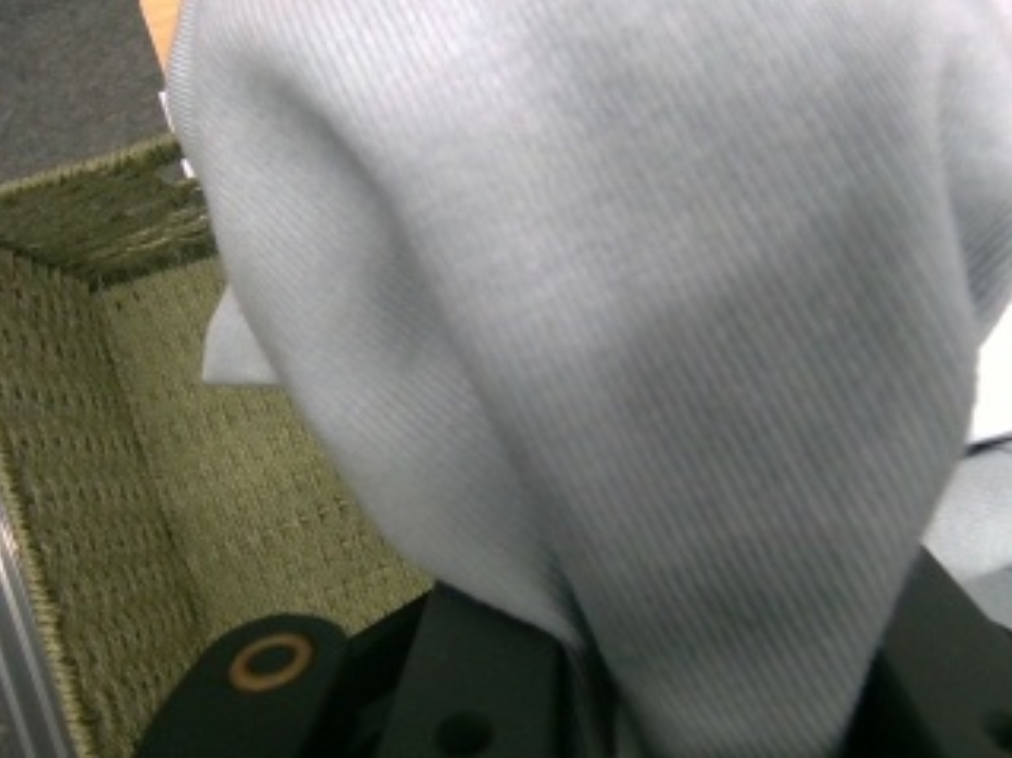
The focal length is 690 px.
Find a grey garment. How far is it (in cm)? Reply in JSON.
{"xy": [623, 229], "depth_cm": 5.6}
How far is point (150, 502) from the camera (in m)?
0.398
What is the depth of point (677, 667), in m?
0.061
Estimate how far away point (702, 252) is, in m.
0.055
